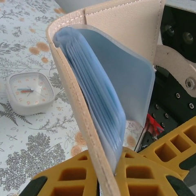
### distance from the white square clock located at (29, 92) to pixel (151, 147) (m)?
About 0.31 metres apart.

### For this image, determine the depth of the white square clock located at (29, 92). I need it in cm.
Approximately 35 centimetres.

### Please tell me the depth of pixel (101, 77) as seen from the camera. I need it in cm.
Somewhere near 7 centimetres.

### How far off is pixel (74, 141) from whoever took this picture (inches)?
Around 15 inches.

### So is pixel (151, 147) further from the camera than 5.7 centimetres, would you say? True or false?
True.

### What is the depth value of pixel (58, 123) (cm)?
The camera is 39 centimetres from pixel (58, 123).

